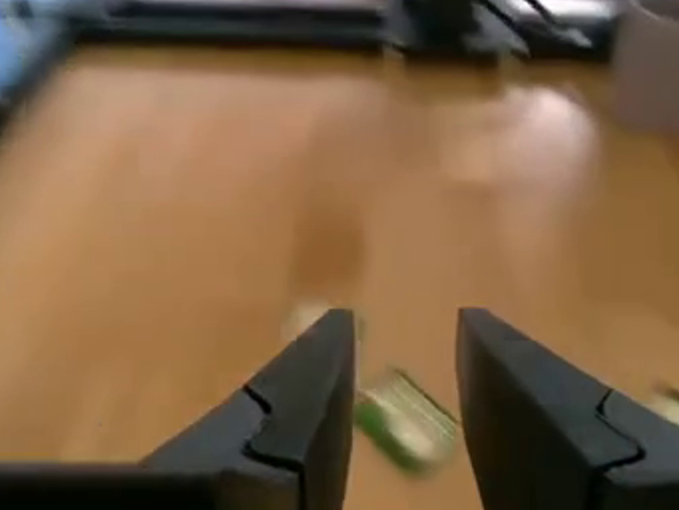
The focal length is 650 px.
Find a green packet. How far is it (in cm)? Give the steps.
Location: (405, 421)
Endpoints: (379, 449), (430, 398)
Apparent size = sqrt((430 - 379)^2 + (449 - 398)^2) = 72 px
Actual size ≈ 3.8 cm
Distance = focal length * actual size / apparent size = 650 * 3.8 / 72 = 34.3 cm
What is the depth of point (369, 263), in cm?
40.9
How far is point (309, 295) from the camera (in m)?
0.389
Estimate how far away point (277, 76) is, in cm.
58.6
